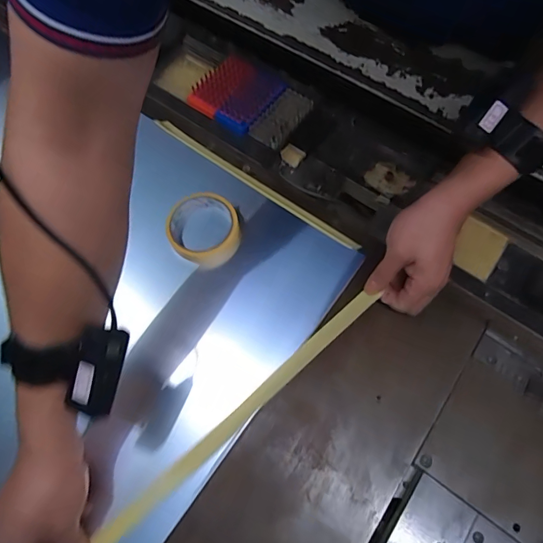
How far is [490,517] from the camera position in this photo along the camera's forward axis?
0.41 metres

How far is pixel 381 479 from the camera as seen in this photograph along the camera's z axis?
1.405 feet

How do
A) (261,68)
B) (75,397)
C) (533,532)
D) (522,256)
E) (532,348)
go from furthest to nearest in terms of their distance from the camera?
(261,68) → (522,256) → (532,348) → (533,532) → (75,397)

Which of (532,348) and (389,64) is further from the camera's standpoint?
(389,64)

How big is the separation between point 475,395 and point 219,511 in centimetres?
30.8

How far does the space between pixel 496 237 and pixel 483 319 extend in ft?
0.47

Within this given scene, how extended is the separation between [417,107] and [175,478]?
0.55 m

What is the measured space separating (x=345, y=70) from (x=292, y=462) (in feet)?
1.70

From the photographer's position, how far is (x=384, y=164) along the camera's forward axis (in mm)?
565

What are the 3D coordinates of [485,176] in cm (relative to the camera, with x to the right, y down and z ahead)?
(20.7, -9.3, 38.5)

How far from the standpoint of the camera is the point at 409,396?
1.508 ft

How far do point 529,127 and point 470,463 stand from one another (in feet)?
1.13

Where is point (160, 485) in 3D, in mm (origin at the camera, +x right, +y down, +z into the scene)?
(-113, 218, 415)

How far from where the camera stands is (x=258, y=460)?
0.43 m

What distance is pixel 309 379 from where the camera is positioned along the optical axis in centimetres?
46.0

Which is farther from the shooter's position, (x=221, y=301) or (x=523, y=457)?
(x=221, y=301)

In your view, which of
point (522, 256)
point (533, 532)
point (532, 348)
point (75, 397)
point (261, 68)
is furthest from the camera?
point (261, 68)

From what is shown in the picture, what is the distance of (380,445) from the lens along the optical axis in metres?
0.44

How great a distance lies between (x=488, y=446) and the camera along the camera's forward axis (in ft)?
1.45

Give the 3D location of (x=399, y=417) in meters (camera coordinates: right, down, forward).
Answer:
(0.143, 0.163, 0.452)

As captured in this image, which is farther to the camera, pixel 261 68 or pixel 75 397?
pixel 261 68

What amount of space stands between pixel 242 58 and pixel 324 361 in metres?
0.49

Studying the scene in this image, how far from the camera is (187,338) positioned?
2.124 ft
